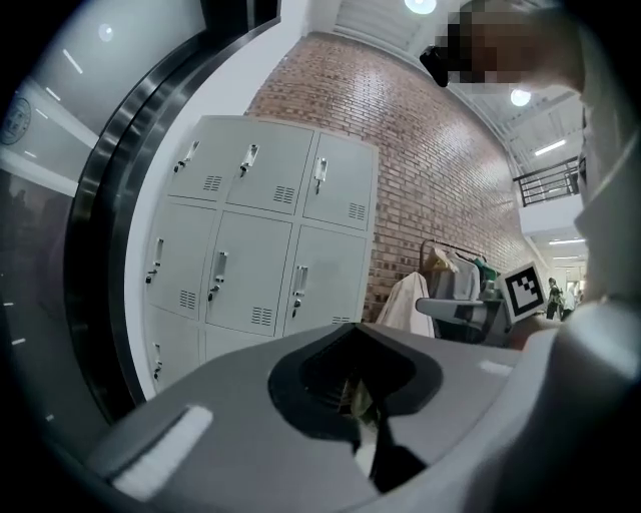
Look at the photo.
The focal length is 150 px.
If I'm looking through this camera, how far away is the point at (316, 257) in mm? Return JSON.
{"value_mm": 504}

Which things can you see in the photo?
There are metal lockers, a brick wall, a clothes rack with garments, a black-and-white square marker, ceiling lights, a railing and a person.

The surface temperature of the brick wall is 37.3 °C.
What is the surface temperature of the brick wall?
The brick wall's surface temperature is 37.3 °C.

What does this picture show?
A wide-angle view of an indoor space with pale metal lockers against a brick wall, a rack of hanging clothes, and a person at the upper right whose face is blurred.

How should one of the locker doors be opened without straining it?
Make sure it is unlocked, then hold the handle and swing the door open gently.

